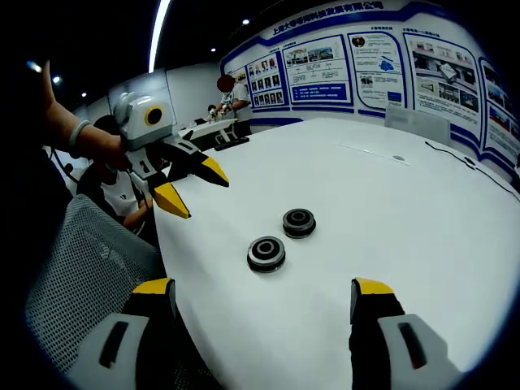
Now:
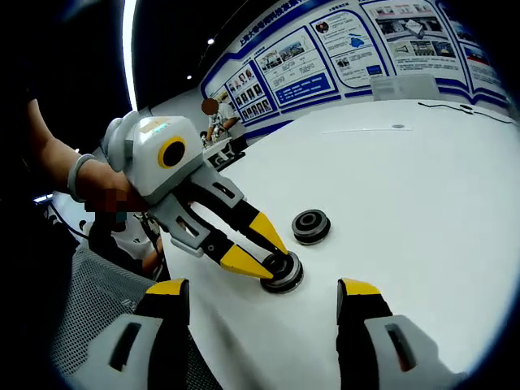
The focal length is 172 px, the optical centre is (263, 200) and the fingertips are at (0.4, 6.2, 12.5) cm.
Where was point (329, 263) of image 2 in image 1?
[309, 257]
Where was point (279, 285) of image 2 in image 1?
[262, 264]
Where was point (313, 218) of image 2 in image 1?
[303, 216]
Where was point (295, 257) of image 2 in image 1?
[281, 244]
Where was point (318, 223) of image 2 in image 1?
[306, 222]
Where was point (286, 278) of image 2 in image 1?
[270, 260]
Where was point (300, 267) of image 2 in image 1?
[283, 254]
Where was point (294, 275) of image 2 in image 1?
[277, 259]
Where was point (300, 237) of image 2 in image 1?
[287, 229]
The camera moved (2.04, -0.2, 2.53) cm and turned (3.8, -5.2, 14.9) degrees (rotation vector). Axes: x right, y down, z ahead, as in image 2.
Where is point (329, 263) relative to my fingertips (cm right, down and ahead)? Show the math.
Match in image 1: (309, 257)
Lens distortion: too large to triangulate
Depth ≈ 15.2 cm
Right of the camera ≈ 6.5 cm
Down from the camera ≈ 6.1 cm
Offset = (right, down, depth) - fingertips = (6.5, 6.1, 15.2) - (0.4, 6.2, 12.5) = (6.1, -0.1, 2.7) cm
Would closing now pinch that exact spot? no
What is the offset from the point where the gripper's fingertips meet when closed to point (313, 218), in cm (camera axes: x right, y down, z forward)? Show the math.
Match in image 1: (303, 216)
Lens distortion: small
Without the rotation = (303, 216) rotated by (-3.8, 5.2, -14.9) degrees = (324, 215)
Shift in x = 324 - 313 = 11 px
Pixels from centre = 324 - 263 = 61 px
Depth = (focal length * move right - pixels from centre * move ahead) / shift = (172 * 2.04 - 61 * 2.53) / 11 = (350.88 - 154.33) / 11 = 196.55 / 11 = 17.9 cm
Right of the camera ≈ 5.4 cm
Down from the camera ≈ 1.9 cm
Offset = (right, down, depth) - fingertips = (5.4, 1.9, 17.9) - (0.4, 6.2, 12.5) = (5.0, -4.3, 5.4) cm
Would closing now pinch that exact spot? no
